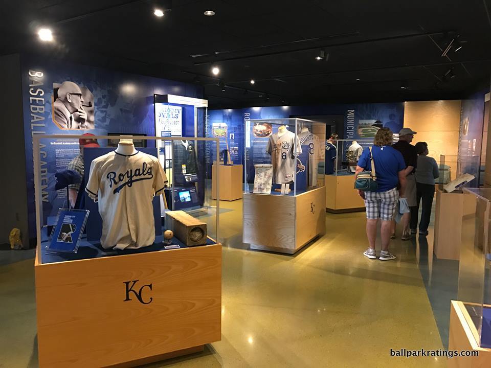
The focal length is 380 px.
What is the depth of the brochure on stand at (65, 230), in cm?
239.8
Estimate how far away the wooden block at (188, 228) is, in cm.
265.6
